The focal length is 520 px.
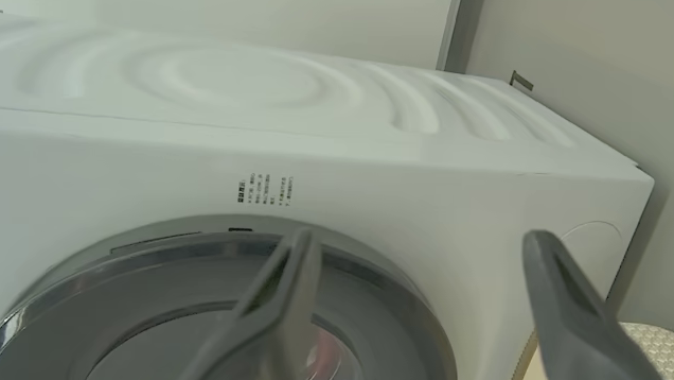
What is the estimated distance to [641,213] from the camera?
0.530 meters

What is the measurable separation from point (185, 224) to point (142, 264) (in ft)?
0.155

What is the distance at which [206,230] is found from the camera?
1.459 feet

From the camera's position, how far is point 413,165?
0.469m

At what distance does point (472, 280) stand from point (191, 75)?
376mm

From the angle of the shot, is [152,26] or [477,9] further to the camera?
[477,9]

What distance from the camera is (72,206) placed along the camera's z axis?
44.6 centimetres

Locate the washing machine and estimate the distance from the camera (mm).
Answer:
(94, 168), 436 mm

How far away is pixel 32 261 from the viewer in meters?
0.457

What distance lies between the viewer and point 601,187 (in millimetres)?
505

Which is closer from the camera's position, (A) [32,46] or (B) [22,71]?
(B) [22,71]

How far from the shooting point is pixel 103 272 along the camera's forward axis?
1.417 ft

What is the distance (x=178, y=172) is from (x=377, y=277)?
0.187 meters

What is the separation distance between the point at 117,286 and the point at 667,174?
0.564 meters

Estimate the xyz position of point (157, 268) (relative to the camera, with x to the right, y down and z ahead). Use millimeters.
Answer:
(-142, 62, 433)

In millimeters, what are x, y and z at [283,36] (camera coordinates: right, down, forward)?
(-93, -273, 976)

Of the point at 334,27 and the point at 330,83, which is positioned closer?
the point at 330,83

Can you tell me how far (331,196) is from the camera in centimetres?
47.0
